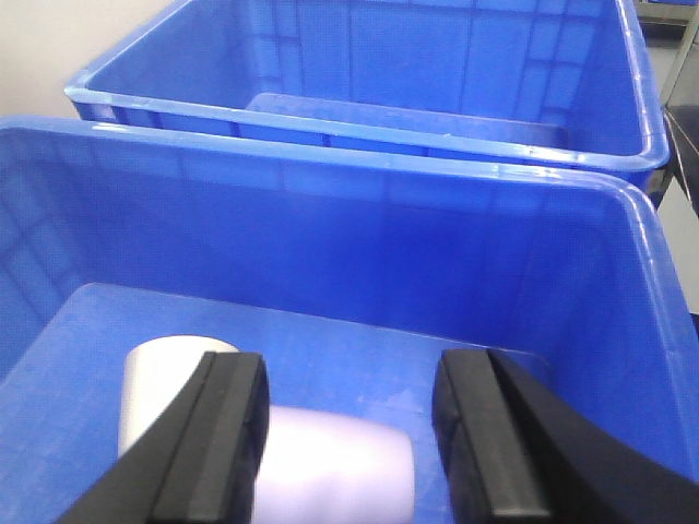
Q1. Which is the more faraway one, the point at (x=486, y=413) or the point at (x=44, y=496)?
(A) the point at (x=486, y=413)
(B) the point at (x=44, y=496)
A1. B

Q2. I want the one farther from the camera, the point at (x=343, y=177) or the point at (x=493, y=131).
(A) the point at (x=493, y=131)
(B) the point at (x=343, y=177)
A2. A

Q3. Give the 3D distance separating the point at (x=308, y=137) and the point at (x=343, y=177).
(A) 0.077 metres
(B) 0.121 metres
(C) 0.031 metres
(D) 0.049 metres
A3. D

